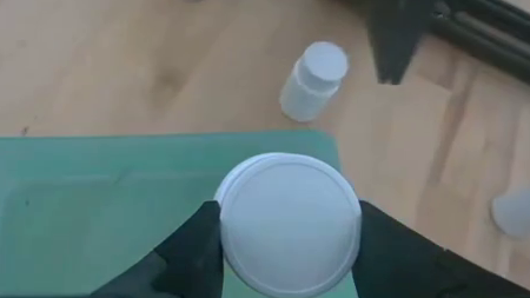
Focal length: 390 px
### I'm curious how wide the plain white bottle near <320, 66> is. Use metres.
I'd put it at 0.038 metres.

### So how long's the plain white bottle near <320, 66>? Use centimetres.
7.1 centimetres end to end.

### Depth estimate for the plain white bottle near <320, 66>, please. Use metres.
0.291 metres.

